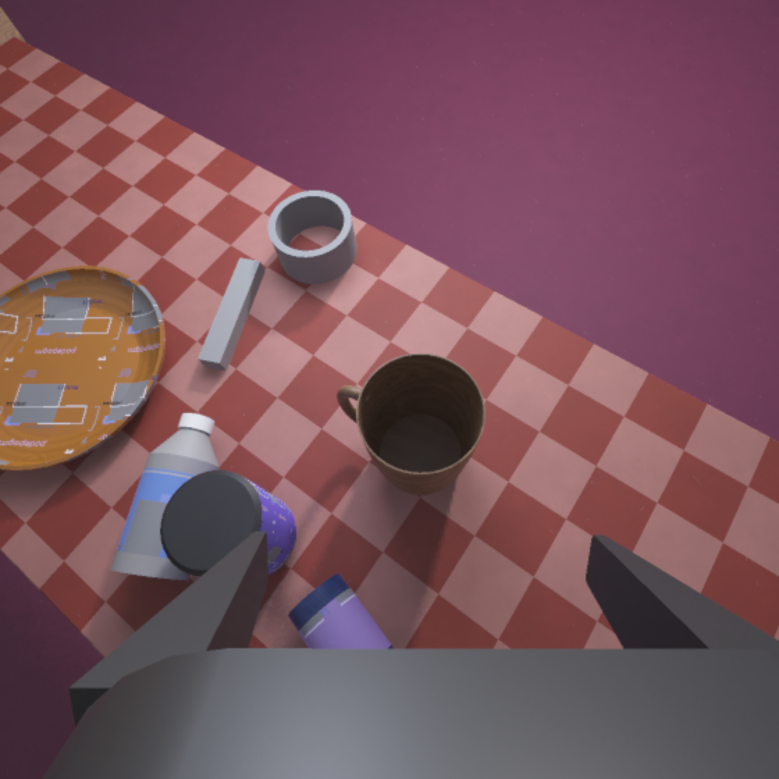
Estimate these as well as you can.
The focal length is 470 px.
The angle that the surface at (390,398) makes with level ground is 86°.
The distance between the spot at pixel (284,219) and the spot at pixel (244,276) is 8.0 cm.
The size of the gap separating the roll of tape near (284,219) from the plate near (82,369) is 14.0 cm.
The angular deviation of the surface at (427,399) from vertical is 5°.
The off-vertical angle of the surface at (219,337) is 90°.
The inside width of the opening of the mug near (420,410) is 9.2 cm.
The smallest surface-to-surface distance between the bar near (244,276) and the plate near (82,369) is 3.5 cm.
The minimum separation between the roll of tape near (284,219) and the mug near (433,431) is 17.2 cm.
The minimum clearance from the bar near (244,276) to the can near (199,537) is 14.0 cm.
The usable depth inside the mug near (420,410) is 11.8 cm.
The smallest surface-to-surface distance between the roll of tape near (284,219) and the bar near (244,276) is 2.0 cm.
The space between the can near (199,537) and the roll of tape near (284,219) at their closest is 24.1 cm.
